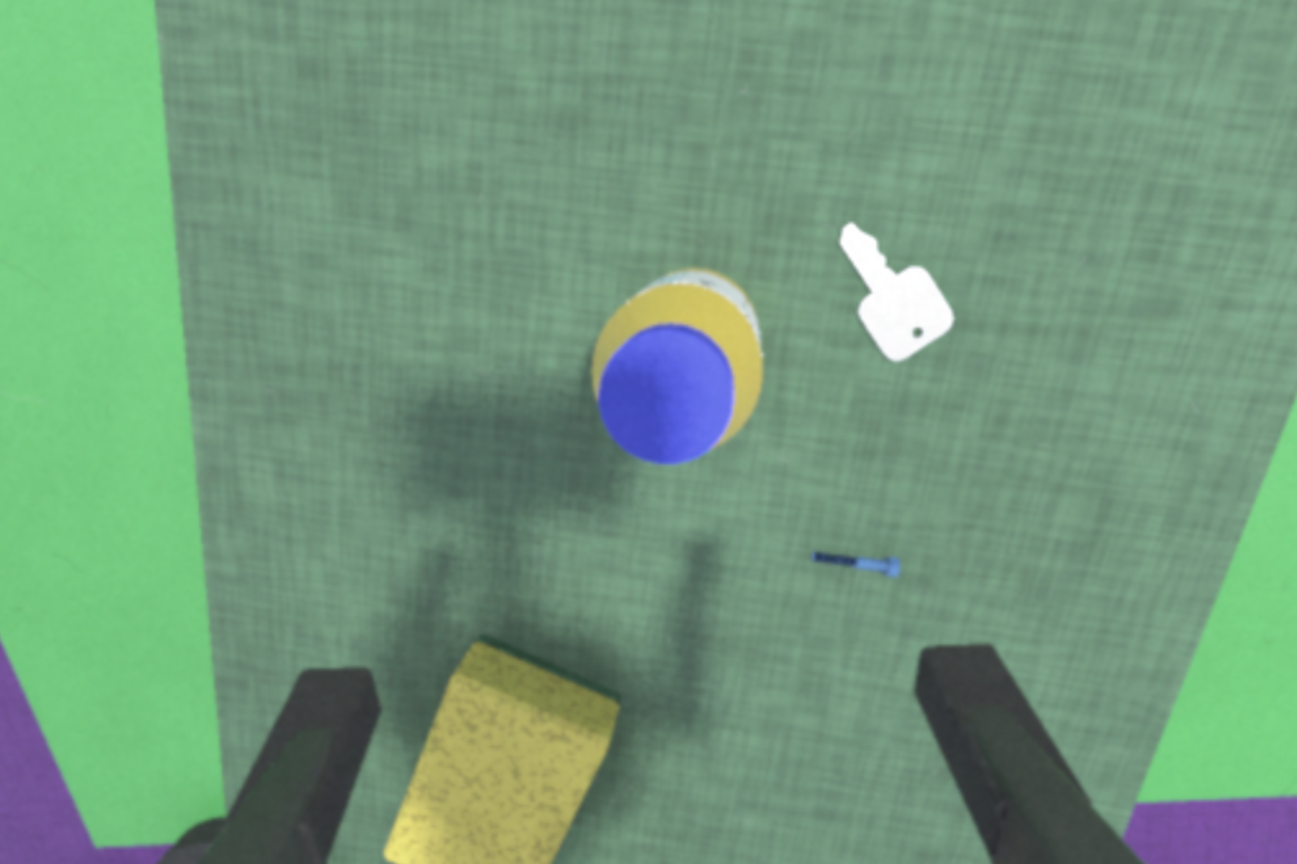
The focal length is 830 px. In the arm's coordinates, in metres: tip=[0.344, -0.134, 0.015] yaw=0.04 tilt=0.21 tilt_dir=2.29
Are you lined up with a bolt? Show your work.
Bolt: at (862, 563)
Going straight down, the gripper lands at: (693, 453)
Error right in the picture ≈ 0.055 m
Error up in the picture ≈ -0.059 m
Picture right, in the arm's axes = (cos(yaw), sin(yaw)) = (cos(0.04), sin(0.04)) = (0.999, 0.040)
Picture up, in the arm's axes = (-sin(yaw), cos(yaw)) = (-0.040, 0.999)
Move = error right * picture right + error up * picture up = 0.055 * (0.999, 0.040) + (-0.059) * (-0.040, 0.999) = (0.057, -0.057) m
Target = tip + move = (0.344, -0.134) + (0.057, -0.057) = (0.401, -0.191) m
Length of the move = sqrt(0.057^2 + (-0.057)^2) = 0.081 m
Lined up (within 0.02 m)? 0.081 >= 0.02, so no
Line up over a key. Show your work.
Key: at (896, 300)
Going straight down, the gripper lands at: (693, 453)
Error right in the picture ≈ 0.060 m
Error up in the picture ≈ 0.031 m
Picture right, in the arm's axes = (cos(yaw), sin(yaw)) = (cos(0.04), sin(0.04)) = (0.999, 0.040)
Picture up, in the arm's axes = (-sin(yaw), cos(yaw)) = (-0.040, 0.999)
Move = error right * picture right + error up * picture up = 0.060 * (0.999, 0.040) + 0.031 * (-0.040, 0.999) = (0.059, 0.033) m
Target = tip + move = (0.344, -0.134) + (0.059, 0.033) = (0.403, -0.101) m
Length of the move = sqrt(0.059^2 + 0.033^2) = 0.068 m
Lined up before the move (within 0.02 m)? 0.068 >= 0.02, so no
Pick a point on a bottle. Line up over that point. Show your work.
Bottle: at (679, 367)
Going straight down, the gripper lands at: (693, 453)
Error right in the picture ≈ -0.001 m
Error up in the picture ≈ 0.027 m
Picture right, in the arm's axes = (cos(yaw), sin(yaw)) = (cos(0.04), sin(0.04)) = (0.999, 0.040)
Picture up, in the arm's axes = (-sin(yaw), cos(yaw)) = (-0.040, 0.999)
Move = error right * picture right + error up * picture up = -0.001 * (0.999, 0.040) + 0.027 * (-0.040, 0.999) = (-0.002, 0.027) m
Target = tip + move = (0.344, -0.134) + (-0.002, 0.027) = (0.342, -0.107) m
Length of the move = sqrt((-0.002)^2 + 0.027^2) = 0.027 m
Lined up before the move (within 0.02 m)? 0.027 >= 0.02, so no
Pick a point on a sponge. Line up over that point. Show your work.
Sponge: at (501, 775)
Going straight down, the gripper lands at: (693, 453)
Error right in the picture ≈ -0.075 m
Error up in the picture ≈ -0.134 m
Picture right, in the arm's axes = (cos(yaw), sin(yaw)) = (cos(0.04), sin(0.04)) = (0.999, 0.040)
Picture up, in the arm's axes = (-sin(yaw), cos(yaw)) = (-0.040, 0.999)
Move = error right * picture right + error up * picture up = -0.075 * (0.999, 0.040) + (-0.134) * (-0.040, 0.999) = (-0.070, -0.137) m
Target = tip + move = (0.344, -0.134) + (-0.070, -0.137) = (0.274, -0.271) m
Length of the move = sqrt((-0.070)^2 + (-0.137)^2) = 0.154 m
Lined up before the move (within 0.02 m)? 0.154 >= 0.02, so no
